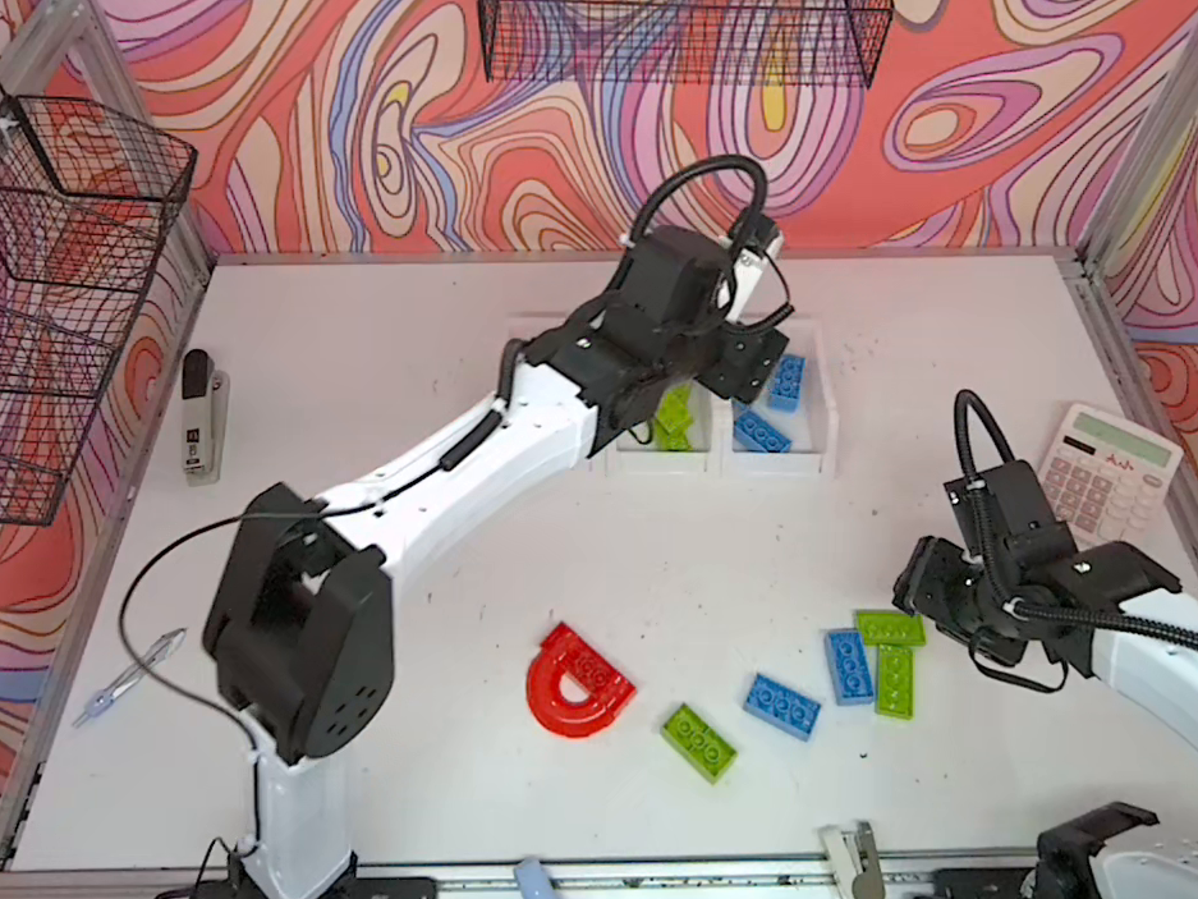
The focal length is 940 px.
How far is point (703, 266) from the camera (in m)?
0.652
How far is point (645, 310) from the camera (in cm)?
65.2
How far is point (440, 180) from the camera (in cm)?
119.7
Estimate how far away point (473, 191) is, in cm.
120.8
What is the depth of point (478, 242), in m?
1.267
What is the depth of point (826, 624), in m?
0.926
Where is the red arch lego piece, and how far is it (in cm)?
(572, 692), 86.4 cm
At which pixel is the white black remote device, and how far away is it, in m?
(205, 390), 1.043 m
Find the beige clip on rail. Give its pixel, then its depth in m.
(858, 879), 0.752 m
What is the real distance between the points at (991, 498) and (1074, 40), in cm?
64.4
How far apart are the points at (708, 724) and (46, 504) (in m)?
0.570
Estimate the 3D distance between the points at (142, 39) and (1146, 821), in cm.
117.7
